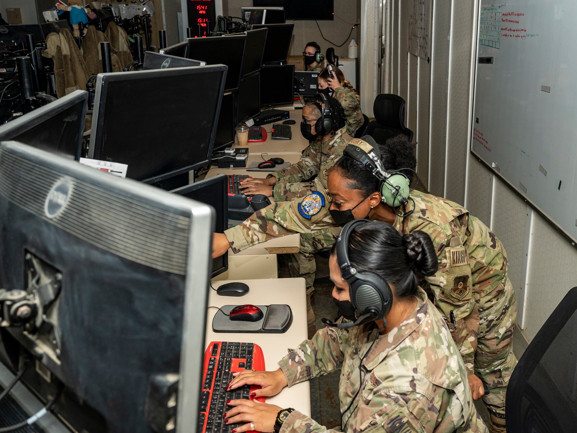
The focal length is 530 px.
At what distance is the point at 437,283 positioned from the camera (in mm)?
1563

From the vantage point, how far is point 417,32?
15.8 ft

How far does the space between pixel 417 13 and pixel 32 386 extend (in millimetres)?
4825

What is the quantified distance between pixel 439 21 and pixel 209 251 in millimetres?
3902

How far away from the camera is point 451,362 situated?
1150mm

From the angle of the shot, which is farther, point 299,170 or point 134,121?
point 299,170

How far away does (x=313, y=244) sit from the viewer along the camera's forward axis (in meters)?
2.32

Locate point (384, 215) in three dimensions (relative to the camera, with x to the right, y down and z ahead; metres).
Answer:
(0.31, 0.00, 1.72)

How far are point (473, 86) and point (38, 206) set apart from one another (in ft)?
9.42

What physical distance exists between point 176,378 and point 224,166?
9.43ft

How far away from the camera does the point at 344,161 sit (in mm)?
1706

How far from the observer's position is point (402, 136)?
2044 millimetres

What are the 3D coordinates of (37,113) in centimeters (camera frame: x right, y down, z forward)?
(-41, -17, 86)

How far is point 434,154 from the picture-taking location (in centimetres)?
429

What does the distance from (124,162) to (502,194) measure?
195 centimetres

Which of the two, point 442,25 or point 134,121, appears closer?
point 134,121

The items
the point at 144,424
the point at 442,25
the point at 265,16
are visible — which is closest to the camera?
the point at 144,424

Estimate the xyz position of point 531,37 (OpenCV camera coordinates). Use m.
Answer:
(1.01, -0.74, 2.19)

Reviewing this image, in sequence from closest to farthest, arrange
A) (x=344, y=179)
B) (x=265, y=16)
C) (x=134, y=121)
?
1. (x=134, y=121)
2. (x=344, y=179)
3. (x=265, y=16)

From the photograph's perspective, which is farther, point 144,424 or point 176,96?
point 176,96

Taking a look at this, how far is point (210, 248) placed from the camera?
1.64 ft

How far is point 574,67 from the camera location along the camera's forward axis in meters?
1.80

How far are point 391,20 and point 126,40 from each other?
125 inches
